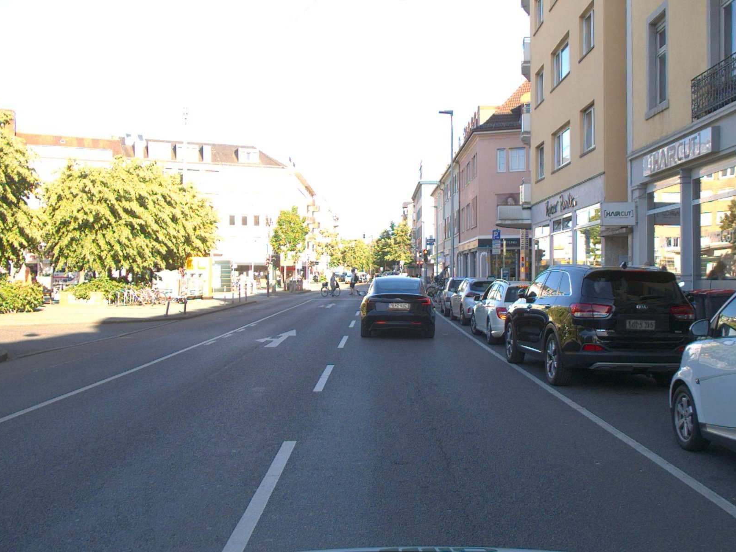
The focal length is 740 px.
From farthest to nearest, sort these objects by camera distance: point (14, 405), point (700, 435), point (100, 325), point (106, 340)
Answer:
point (100, 325) > point (106, 340) > point (14, 405) > point (700, 435)

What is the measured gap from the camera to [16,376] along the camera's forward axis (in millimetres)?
12280

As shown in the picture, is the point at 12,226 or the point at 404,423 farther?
the point at 12,226

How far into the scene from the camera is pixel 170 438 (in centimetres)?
707

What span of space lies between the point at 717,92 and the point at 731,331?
1054cm

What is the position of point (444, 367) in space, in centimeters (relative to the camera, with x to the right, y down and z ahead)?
(130, 148, 1259)

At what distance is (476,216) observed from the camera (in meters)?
54.3

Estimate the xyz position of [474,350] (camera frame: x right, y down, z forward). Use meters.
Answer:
(2.26, 1.49, 15.60)

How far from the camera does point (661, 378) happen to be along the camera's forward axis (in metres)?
10.7

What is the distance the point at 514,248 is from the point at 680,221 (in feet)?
106

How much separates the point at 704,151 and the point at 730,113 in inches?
45.4

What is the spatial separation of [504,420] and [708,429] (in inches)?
84.8

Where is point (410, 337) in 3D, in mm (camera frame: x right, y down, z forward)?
(1057, 1453, 18456)

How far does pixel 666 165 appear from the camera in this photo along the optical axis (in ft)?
57.2

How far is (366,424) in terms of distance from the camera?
771 cm

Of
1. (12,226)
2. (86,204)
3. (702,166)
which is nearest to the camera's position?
(702,166)

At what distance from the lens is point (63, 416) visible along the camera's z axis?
835 centimetres

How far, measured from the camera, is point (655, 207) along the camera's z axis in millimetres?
19757

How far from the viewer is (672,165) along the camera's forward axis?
1700 centimetres

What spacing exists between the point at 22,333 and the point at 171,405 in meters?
14.8

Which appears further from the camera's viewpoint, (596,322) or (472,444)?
(596,322)

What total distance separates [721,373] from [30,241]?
2808 centimetres

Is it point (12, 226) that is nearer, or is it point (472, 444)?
point (472, 444)
